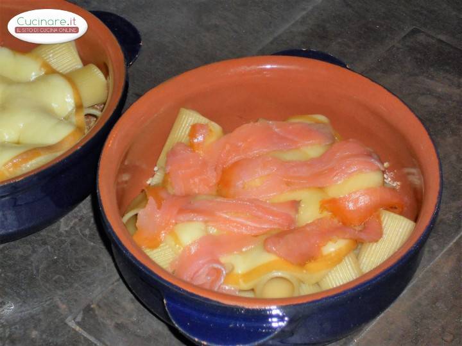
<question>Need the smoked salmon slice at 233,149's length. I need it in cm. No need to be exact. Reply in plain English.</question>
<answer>In real life, the smoked salmon slice at 233,149 is about 8 cm long.</answer>
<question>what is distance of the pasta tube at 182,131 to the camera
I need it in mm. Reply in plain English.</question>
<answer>The pasta tube at 182,131 has a depth from the camera of 564 mm.</answer>
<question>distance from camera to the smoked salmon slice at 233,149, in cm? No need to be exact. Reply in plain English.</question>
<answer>Looking through the camera, the smoked salmon slice at 233,149 is about 55 cm away.</answer>
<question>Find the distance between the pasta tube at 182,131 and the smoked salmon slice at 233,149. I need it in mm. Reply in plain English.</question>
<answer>The direct distance between the pasta tube at 182,131 and the smoked salmon slice at 233,149 works out to 30 mm.</answer>
